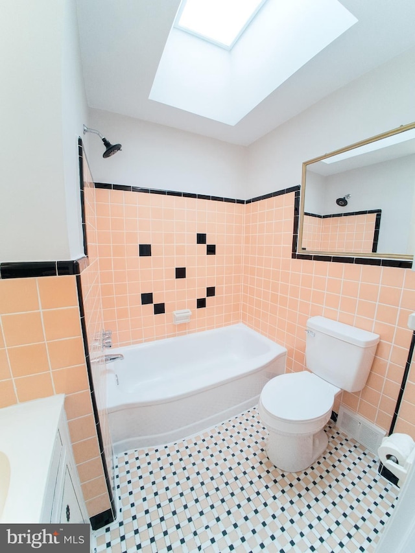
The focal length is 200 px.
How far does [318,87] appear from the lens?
1.30 meters

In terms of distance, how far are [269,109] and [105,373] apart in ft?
7.46

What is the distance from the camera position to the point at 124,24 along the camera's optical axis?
3.11ft

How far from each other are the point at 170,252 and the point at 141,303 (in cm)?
54

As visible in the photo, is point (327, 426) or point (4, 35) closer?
point (4, 35)

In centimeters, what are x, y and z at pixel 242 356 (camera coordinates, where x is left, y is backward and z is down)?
(-38, -218, 86)

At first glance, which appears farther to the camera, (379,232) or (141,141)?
(141,141)

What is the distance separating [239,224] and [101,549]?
7.75 ft

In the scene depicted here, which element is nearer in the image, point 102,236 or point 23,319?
point 23,319

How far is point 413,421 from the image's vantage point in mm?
1078

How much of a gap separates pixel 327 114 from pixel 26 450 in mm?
2264

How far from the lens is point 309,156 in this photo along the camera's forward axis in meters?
1.55

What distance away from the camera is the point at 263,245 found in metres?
2.01

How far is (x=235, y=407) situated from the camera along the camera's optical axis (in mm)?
1598

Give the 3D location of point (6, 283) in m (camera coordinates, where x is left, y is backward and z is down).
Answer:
(0.64, -0.64, 0.02)

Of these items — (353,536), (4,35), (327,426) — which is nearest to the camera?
(4,35)

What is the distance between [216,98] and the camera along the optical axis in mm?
1571

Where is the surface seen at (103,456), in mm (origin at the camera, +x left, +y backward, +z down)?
(459, -890, 792)

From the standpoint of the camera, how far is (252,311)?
2.21 m

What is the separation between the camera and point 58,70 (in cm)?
61

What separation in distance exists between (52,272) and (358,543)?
172 cm

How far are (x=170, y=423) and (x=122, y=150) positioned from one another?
2.07 m

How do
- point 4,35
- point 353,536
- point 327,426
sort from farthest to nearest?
point 327,426
point 353,536
point 4,35
